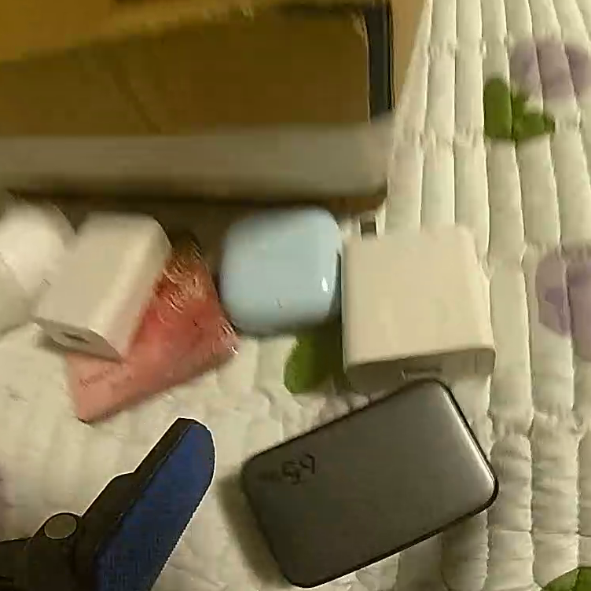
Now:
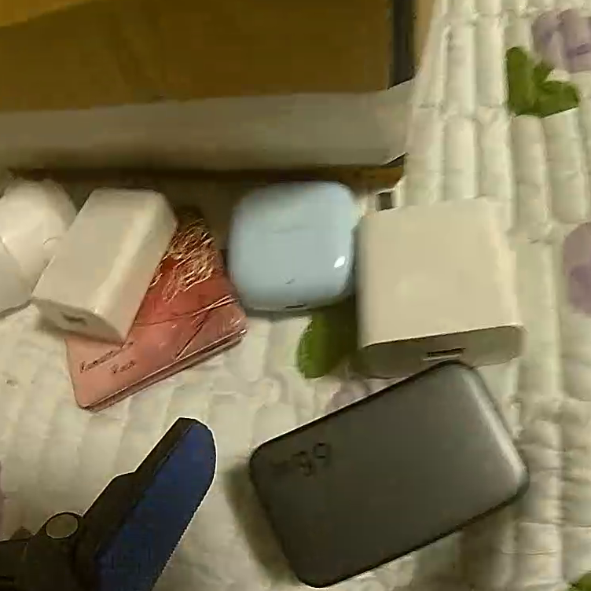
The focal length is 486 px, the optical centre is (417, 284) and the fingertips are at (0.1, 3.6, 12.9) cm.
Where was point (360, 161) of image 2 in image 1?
[344, 189]
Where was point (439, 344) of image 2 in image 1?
[417, 363]
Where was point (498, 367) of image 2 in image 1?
[473, 384]
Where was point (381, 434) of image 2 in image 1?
[364, 446]
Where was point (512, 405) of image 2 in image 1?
[487, 419]
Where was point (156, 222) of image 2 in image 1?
[152, 246]
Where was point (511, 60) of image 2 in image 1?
[490, 89]
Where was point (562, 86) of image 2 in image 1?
[538, 113]
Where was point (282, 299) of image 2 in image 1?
[271, 320]
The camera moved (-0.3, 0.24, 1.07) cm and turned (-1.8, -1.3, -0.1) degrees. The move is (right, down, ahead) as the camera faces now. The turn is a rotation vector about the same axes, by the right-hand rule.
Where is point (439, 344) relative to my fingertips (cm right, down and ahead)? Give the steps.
Match in image 1: (417, 363)
Lens distortion: small
Without the rotation = (417, 363) rotated by (1.8, 1.3, 0.1) degrees = (428, 347)
Parallax in x = 428 − 439 = -11 px
Pixels from centre = 428 − 417 = 11 px
Depth = (focal length × move right − pixels from centre × move ahead) ÷ parallax = (486 × (-0.3) − 11 × 1.07) ÷ (-11) = (-145.8 − 11.77) ÷ (-11) = -157.57 ÷ (-11) = 14.3 cm
Right of the camera = (x − centre x) × depth ÷ focal length = (439 − 417) × 14.3 ÷ 486 = 0.6 cm
Down from the camera = (y − centre y) × depth ÷ focal length = (344 − 284) × 14.3 ÷ 486 = 1.8 cm
Offset = (right, down, depth) − fingertips = (0.6, 1.8, 14.3) − (0.1, 3.6, 12.9) = (0.5, -1.8, 1.4) cm
Would the fingertips close on that exact spot? no
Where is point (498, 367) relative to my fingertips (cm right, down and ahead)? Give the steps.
Match in image 1: (473, 384)
Lens distortion: small
Without the rotation = (473, 384) rotated by (1.8, 1.3, 0.1) degrees = (484, 369)
Parallax in x = 484 − 498 = -14 px
Pixels from centre = 484 − 417 = 67 px
Depth = (focal length × move right − pixels from centre × move ahead) ÷ parallax = (486 × (-0.3) − 67 × 1.07) ÷ (-14) = (-145.8 − 71.69) ÷ (-14) = -217.49 ÷ (-14) = 15.5 cm
Right of the camera = (x − centre x) × depth ÷ focal length = (498 − 417) × 15.5 ÷ 486 = 2.6 cm
Down from the camera = (y − centre y) × depth ÷ focal length = (367 − 284) × 15.5 ÷ 486 = 2.6 cm
Offset = (right, down, depth) − fingertips = (2.6, 2.6, 15.5) − (0.1, 3.6, 12.9) = (2.5, -1.0, 2.6) cm
Would the fingertips close on that exact spot? no
